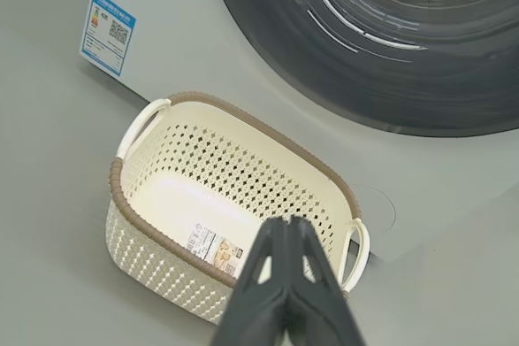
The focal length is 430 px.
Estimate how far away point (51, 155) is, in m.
0.564
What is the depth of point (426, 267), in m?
0.803
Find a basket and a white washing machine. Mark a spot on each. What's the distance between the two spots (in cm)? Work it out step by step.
Basket: pixel (209, 173), depth ≈ 63.2 cm
White washing machine: pixel (433, 7), depth ≈ 49.3 cm
Offset across the image ≈ 34.2 cm
Depth offset = 63.2 - 49.3 = 13.9 cm
Straight-line distance = √(offset across the image² + depth offset²) = √(34.2² + 13.9²) = 36.9 cm
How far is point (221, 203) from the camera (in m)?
0.643
